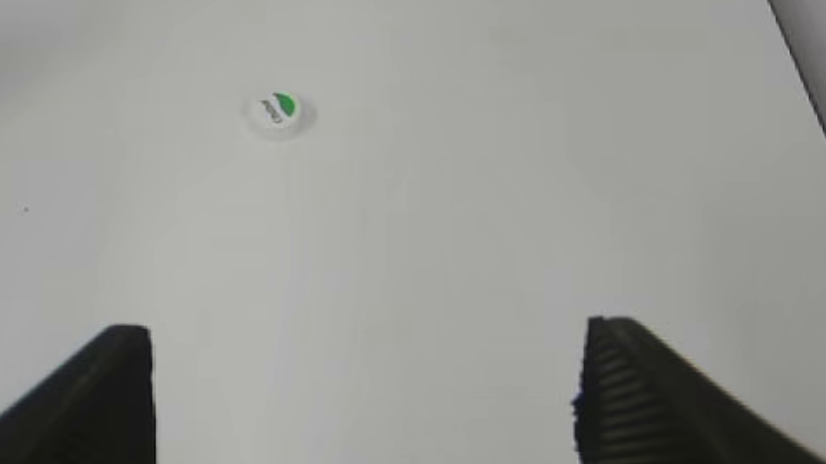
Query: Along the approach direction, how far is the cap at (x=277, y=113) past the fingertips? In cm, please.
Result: About 37.6 cm
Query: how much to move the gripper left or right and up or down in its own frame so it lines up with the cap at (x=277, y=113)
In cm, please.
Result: Left by 4.9 cm and down by 8.2 cm
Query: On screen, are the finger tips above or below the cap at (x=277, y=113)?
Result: Below
